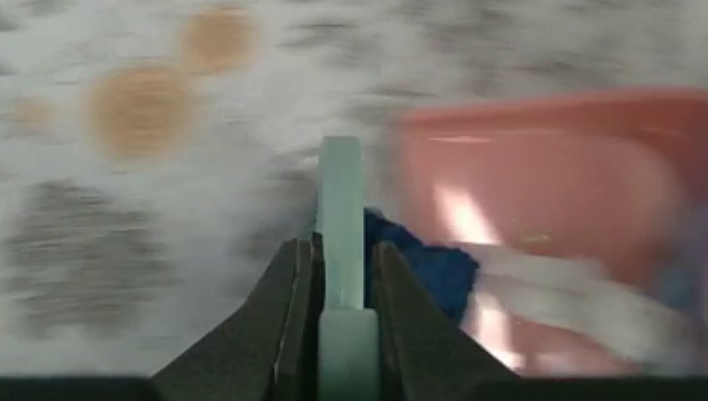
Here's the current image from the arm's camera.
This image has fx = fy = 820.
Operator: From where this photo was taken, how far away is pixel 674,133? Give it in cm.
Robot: Estimated at 29.2 centimeters.
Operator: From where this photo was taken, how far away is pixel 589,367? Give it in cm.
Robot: Estimated at 28.3 centimeters.
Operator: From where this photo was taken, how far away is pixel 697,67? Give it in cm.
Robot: Estimated at 31.6 centimeters.
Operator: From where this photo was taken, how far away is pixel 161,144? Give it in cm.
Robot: Estimated at 30.4 centimeters.
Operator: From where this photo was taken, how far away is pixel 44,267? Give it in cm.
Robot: Estimated at 29.3 centimeters.
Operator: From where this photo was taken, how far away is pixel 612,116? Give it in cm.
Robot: Estimated at 29.3 centimeters.
